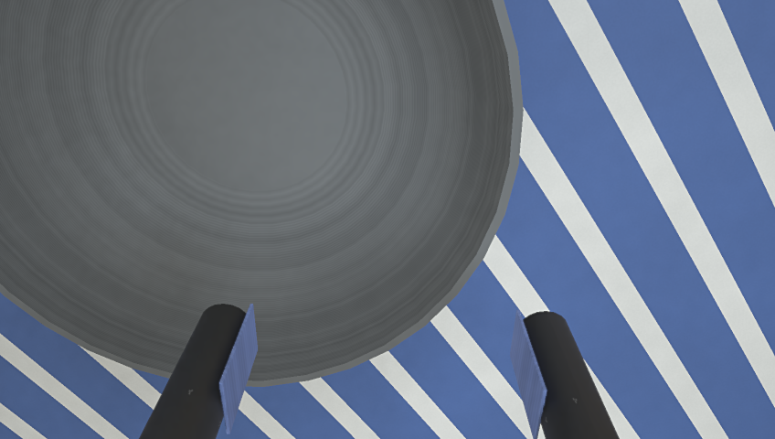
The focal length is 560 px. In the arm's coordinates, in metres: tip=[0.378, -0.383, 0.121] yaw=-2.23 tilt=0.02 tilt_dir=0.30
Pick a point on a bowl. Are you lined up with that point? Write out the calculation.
Bowl: pixel (251, 170)
Where the gripper would land: (391, 196)
Offset right in the picture ≈ -0.060 m
Offset up in the picture ≈ 0.005 m
Picture right, in the arm's axes = (cos(yaw), sin(yaw)) = (cos(-2.23), sin(-2.23)) = (-0.612, -0.790)
Picture up, in the arm's axes = (-sin(yaw), cos(yaw)) = (0.790, -0.612)
Move = offset right × picture right + offset up × picture up = -0.060 × (-0.612, -0.790) + 0.005 × (0.790, -0.612) = (0.041, 0.044) m
Target = tip + move = (0.378, -0.383) + (0.041, 0.044) = (0.419, -0.339) m
Distance to move = √(0.041² + 0.044²) = 0.060 m
Lined up (within 0.02 m)? 0.060 ≥ 0.02, so no
